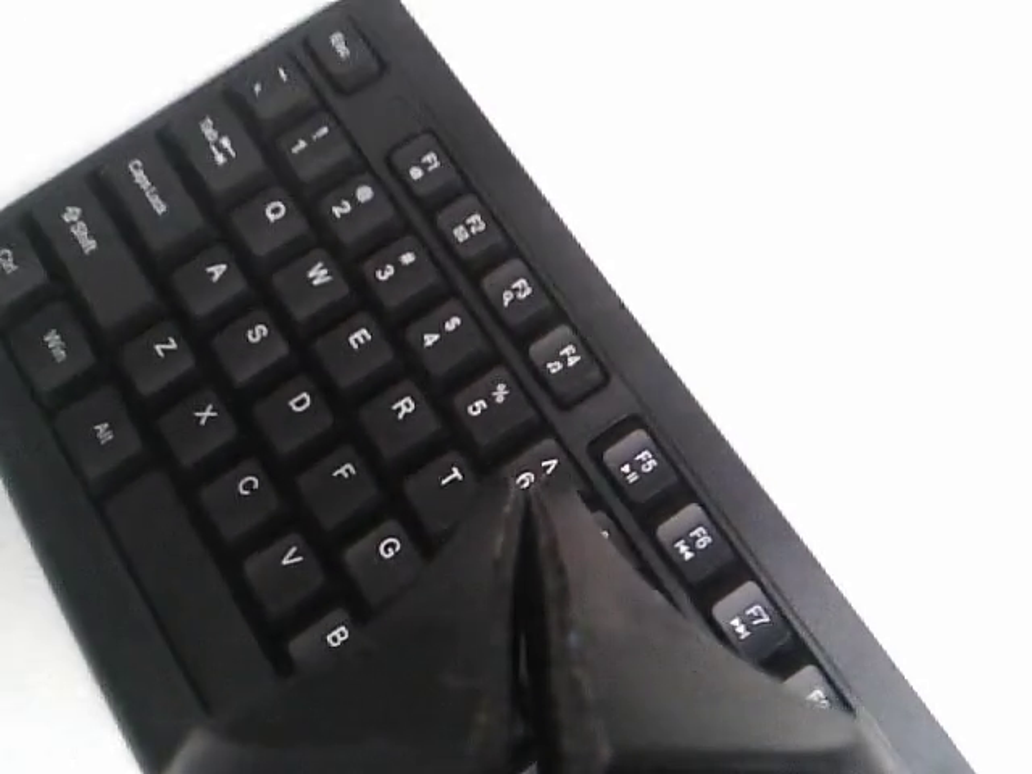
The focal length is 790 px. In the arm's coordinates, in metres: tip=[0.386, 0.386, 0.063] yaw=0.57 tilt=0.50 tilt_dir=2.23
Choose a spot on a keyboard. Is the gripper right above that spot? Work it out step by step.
Keyboard: pixel (291, 324)
Where the gripper would land: (528, 539)
Error right in the picture: about -0.055 m
Error up in the picture: about 0.048 m
Picture right, in the arm's axes = (cos(yaw), sin(yaw)) = (cos(0.57), sin(0.57)) = (0.842, 0.540)
Picture up, in the arm's axes = (-sin(yaw), cos(yaw)) = (-0.540, 0.842)
Move = error right * picture right + error up * picture up = -0.055 * (0.842, 0.540) + 0.048 * (-0.540, 0.842) = (-0.072, 0.011) m
New position = tip + move = (0.386, 0.386) + (-0.072, 0.011) = (0.314, 0.397) m
Distance to move = sqrt((-0.072)^2 + 0.011^2) = 0.073 m
Lined up (within 0.02 m)? 0.073 >= 0.02, so no
